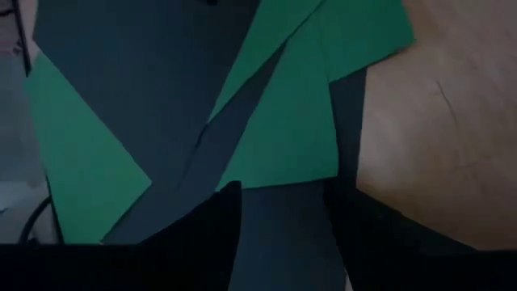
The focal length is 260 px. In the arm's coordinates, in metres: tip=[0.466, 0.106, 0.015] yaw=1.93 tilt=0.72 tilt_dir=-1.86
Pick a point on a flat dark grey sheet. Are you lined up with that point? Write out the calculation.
Flat dark grey sheet: at (282, 242)
Where the gripper would land, going straight down: (298, 188)
Error right in the picture ~ -0.010 m
Error up in the picture ~ -0.026 m
Picture right, in the arm's axes = (cos(yaw), sin(yaw)) = (cos(1.93), sin(1.93)) = (-0.352, 0.936)
Picture up, in the arm's axes = (-sin(yaw), cos(yaw)) = (-0.936, -0.352)
Move = error right * picture right + error up * picture up = -0.010 * (-0.352, 0.936) + (-0.026) * (-0.936, -0.352) = (0.028, 0.000) m
Target = tip + move = (0.466, 0.106) + (0.028, 0.000) = (0.494, 0.106) m
Length of the move = sqrt(0.028**2 + 0.000**2) = 0.028 m
Lined up (within 0.02 m)? 0.028 >= 0.02, so no
